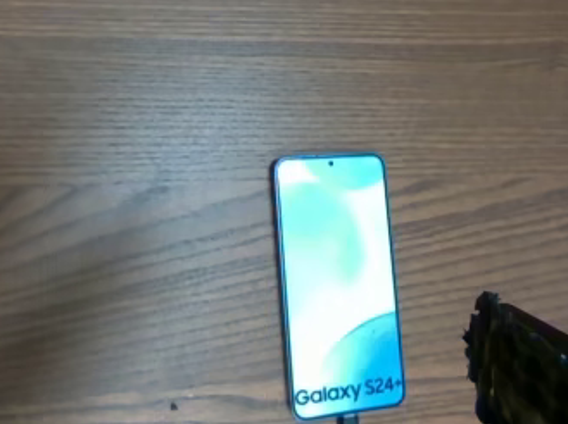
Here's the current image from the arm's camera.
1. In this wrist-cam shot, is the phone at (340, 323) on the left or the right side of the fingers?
Right.
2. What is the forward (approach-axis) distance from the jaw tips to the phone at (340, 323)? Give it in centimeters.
About 18.6 cm.
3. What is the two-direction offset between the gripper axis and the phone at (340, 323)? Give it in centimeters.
Right by 8.1 cm, down by 18.7 cm.
